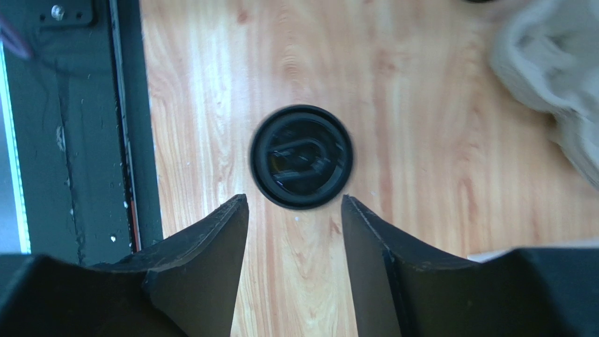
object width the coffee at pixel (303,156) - 8.5 centimeters
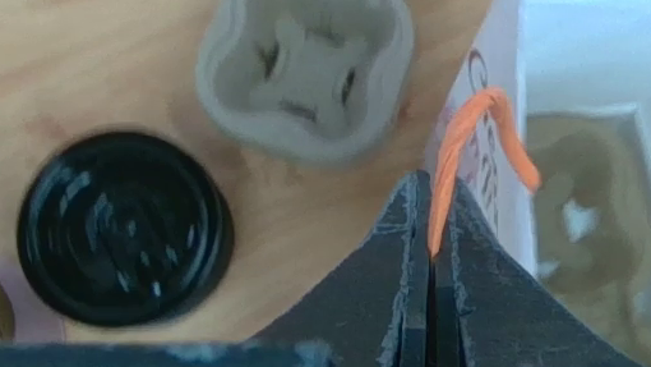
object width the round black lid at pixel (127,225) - 9.5 centimeters
